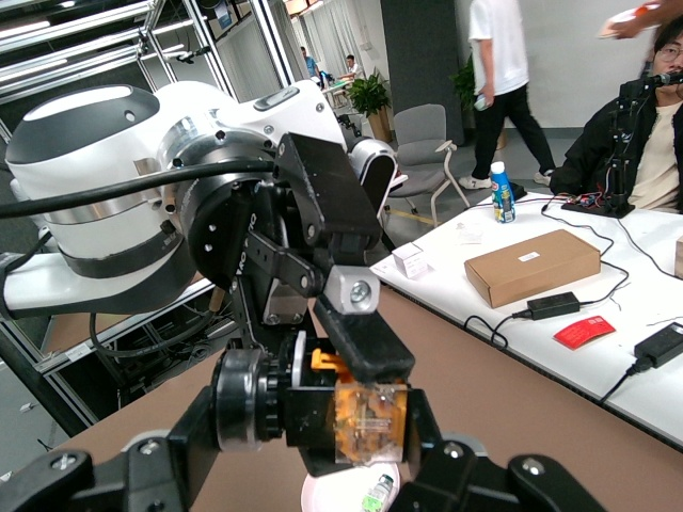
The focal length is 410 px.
Q1. For the switch at pixel 368,421 and the spot at pixel 212,303, whose distance to the camera is larger?
A1. spot at pixel 212,303

Q2. Does the camera see the spot at pixel 598,393 at a greater distance than the spot at pixel 225,404? Answer yes or no.
A2. Yes.

Q3. What distance separates the spot at pixel 482,229 from the camera, in centimetres? Roughly is fine. Number only.
A3. 142

